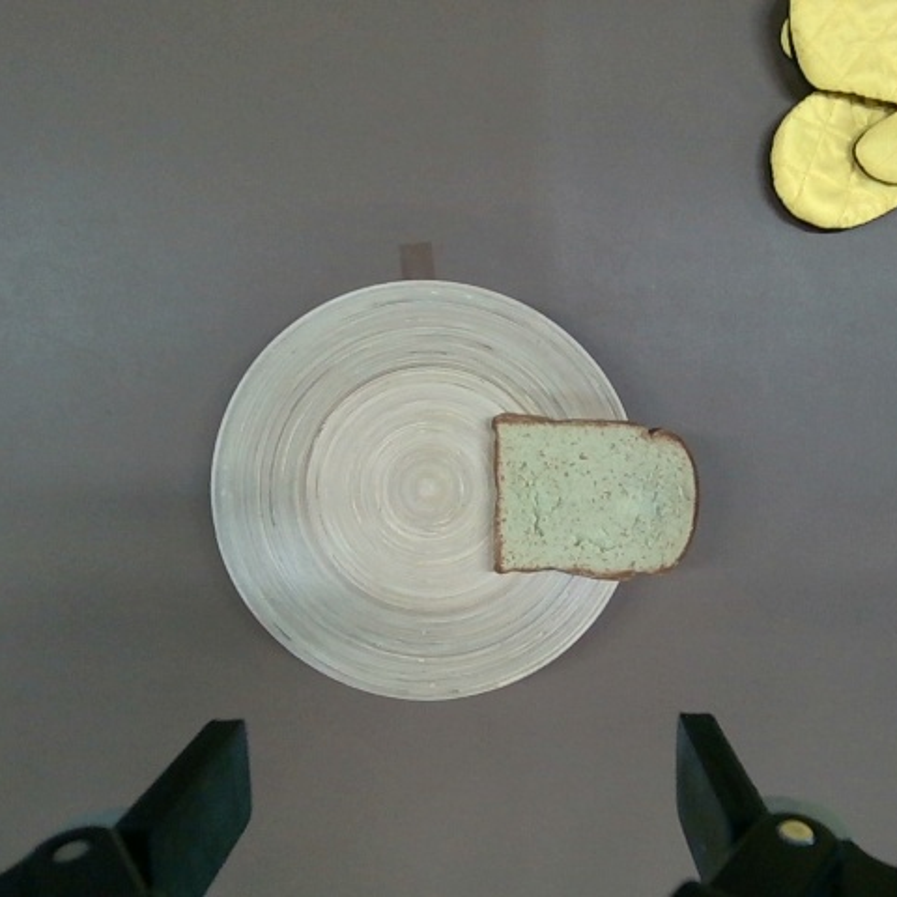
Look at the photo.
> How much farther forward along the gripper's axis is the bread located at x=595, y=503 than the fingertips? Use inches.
13.5in
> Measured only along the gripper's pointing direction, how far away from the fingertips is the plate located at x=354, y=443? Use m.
0.376m
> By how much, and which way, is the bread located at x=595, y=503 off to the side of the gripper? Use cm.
right by 6.7cm
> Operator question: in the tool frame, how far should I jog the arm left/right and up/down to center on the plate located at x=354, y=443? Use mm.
left by 107mm and up by 39mm
